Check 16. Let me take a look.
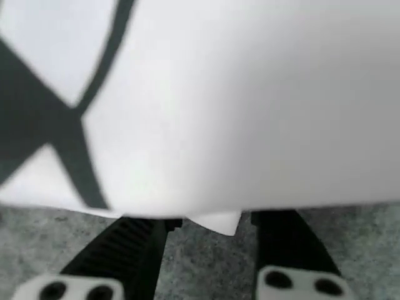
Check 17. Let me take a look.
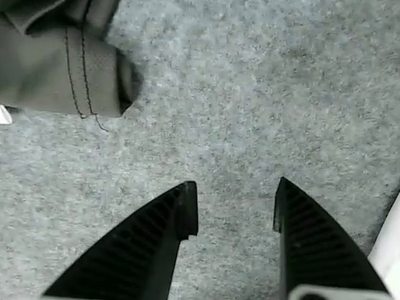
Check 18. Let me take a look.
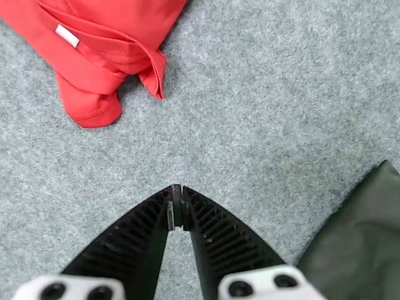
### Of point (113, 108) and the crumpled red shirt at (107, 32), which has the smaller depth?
crumpled red shirt at (107, 32)

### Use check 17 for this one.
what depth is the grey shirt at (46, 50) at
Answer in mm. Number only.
152

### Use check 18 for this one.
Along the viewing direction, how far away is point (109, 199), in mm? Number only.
247

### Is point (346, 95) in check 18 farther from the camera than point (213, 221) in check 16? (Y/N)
Y.

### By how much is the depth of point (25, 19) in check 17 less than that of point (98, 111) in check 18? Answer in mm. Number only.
71

